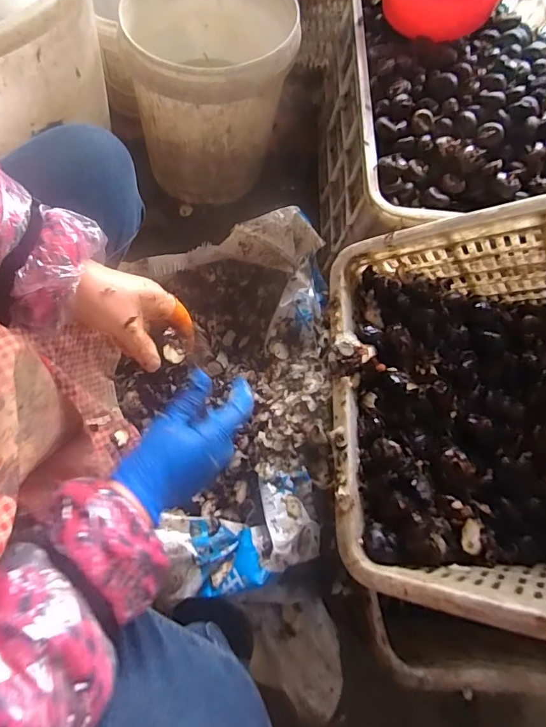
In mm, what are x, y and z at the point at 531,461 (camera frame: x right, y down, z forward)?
(312, 108, 645)

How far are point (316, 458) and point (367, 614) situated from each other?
0.196m

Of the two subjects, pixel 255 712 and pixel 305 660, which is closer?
pixel 255 712

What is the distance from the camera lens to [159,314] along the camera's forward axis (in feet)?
1.316

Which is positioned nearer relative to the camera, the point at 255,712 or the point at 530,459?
the point at 255,712

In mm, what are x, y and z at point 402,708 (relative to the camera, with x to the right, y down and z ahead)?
(171, 481, 781)

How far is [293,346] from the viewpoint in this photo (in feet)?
2.388

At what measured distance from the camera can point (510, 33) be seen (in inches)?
29.30

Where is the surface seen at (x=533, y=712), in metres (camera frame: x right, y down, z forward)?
(0.364, 0.492, 0.825)

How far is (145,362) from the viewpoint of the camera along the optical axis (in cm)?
39.7

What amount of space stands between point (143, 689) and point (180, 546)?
24.8cm

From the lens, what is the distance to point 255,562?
23.12 inches

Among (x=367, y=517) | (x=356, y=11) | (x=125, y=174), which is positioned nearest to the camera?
(x=125, y=174)

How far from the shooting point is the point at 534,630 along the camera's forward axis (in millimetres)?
412

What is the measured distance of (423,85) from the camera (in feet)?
2.226

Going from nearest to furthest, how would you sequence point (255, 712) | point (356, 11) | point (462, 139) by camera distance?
point (255, 712), point (462, 139), point (356, 11)

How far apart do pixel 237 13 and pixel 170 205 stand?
0.405 metres

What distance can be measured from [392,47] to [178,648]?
864 mm

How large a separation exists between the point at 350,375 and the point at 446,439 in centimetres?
13.5

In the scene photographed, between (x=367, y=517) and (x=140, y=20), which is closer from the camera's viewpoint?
(x=367, y=517)

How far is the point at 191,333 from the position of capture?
16.72 inches

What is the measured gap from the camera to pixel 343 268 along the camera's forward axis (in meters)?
0.554

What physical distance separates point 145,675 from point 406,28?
3.037 feet
